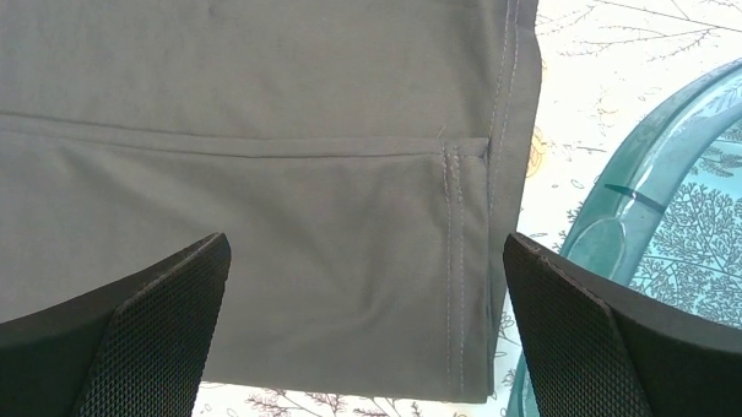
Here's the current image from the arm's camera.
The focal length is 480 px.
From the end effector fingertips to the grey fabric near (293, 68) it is 12.0cm.
